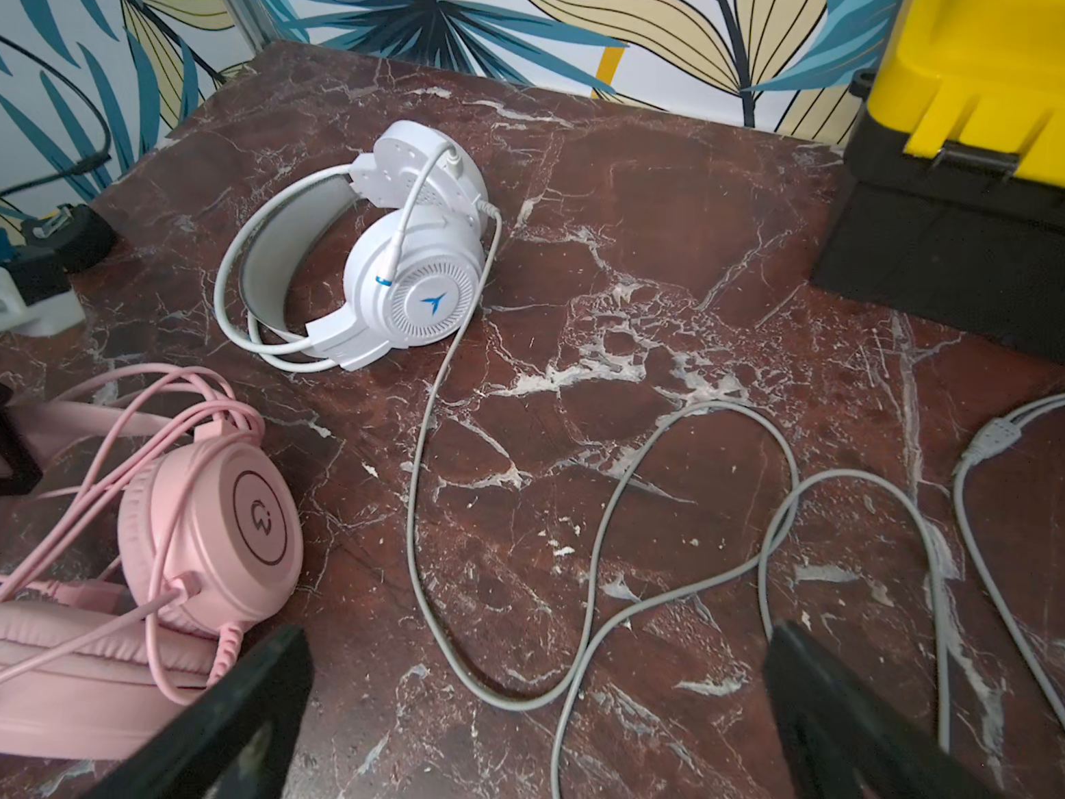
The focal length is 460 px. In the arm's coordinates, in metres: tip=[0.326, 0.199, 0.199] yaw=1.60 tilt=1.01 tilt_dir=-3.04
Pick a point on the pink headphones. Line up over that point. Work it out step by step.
Pink headphones: pixel (55, 678)
Spot straight below the gripper: (564, 664)
Error right in the picture ≈ -0.218 m
Error up in the picture ≈ -0.005 m
Picture right, in the arm's axes = (cos(yaw), sin(yaw)) = (cos(1.60), sin(1.60)) = (-0.029, 1.000)
Picture up, in the arm's axes = (-sin(yaw), cos(yaw)) = (-1.000, -0.029)
Move = error right × picture right + error up × picture up = -0.218 × (-0.029, 1.000) + (-0.005) × (-1.000, -0.029) = (0.011, -0.218) m
Target = tip + move = (0.326, 0.199) + (0.011, -0.218) = (0.337, -0.019) m
Distance to move = √(0.011² + (-0.218)²) = 0.218 m
Lined up to begin with (within 0.02 m)? 0.218 ≥ 0.02, so no
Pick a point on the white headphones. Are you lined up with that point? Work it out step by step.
White headphones: pixel (415, 261)
Spot straight below the gripper: (564, 664)
Error right in the picture ≈ -0.080 m
Error up in the picture ≈ 0.201 m
Picture right, in the arm's axes = (cos(yaw), sin(yaw)) = (cos(1.60), sin(1.60)) = (-0.029, 1.000)
Picture up, in the arm's axes = (-sin(yaw), cos(yaw)) = (-1.000, -0.029)
Move = error right × picture right + error up × picture up = -0.080 × (-0.029, 1.000) + 0.201 × (-1.000, -0.029) = (-0.199, -0.086) m
Target = tip + move = (0.326, 0.199) + (-0.199, -0.086) = (0.127, 0.113) m
Distance to move = √((-0.199)² + (-0.086)²) = 0.217 m
Lined up (within 0.02 m)? 0.217 ≥ 0.02, so no
